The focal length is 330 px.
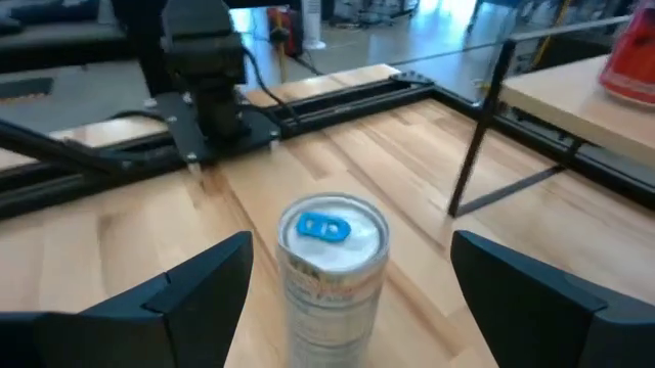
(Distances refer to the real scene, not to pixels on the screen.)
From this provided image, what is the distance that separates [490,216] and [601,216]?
0.12m

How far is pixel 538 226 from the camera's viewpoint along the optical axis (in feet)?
1.13

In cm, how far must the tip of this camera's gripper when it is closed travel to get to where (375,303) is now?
7.6

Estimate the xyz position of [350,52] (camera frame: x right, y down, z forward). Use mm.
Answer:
(269, -1384, 3429)

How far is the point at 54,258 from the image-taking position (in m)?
0.30

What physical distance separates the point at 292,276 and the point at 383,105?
0.44 meters

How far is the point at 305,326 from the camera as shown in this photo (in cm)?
16.9

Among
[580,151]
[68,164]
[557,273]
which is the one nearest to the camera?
[557,273]

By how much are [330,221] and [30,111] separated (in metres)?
2.94

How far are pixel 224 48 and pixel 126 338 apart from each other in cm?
35.1

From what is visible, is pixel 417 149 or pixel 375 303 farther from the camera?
pixel 417 149

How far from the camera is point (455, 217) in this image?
35.4 centimetres

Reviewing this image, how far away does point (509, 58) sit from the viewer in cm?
25.0

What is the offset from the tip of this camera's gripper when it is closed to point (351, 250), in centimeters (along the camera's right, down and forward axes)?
(0.1, 1.0, 3.7)

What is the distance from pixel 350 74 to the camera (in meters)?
0.67

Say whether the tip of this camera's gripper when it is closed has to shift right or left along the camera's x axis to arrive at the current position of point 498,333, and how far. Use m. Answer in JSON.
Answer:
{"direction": "right", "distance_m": 0.034}

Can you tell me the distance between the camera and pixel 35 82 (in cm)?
264.3

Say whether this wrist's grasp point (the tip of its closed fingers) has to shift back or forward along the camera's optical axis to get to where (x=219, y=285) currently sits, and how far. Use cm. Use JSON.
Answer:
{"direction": "back", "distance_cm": 2.8}

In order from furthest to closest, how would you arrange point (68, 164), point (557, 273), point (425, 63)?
point (425, 63)
point (68, 164)
point (557, 273)

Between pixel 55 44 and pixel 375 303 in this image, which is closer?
pixel 375 303

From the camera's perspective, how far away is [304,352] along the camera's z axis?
0.631 feet

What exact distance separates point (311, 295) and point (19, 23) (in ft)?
2.79

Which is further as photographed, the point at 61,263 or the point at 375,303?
the point at 61,263

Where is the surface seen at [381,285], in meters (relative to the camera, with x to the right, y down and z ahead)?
(0.028, 0.049, 0.166)

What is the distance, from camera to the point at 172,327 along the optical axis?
0.06 meters

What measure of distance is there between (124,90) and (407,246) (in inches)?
112.12

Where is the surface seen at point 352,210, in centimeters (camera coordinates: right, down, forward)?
(1.4, 1.2, 16.6)
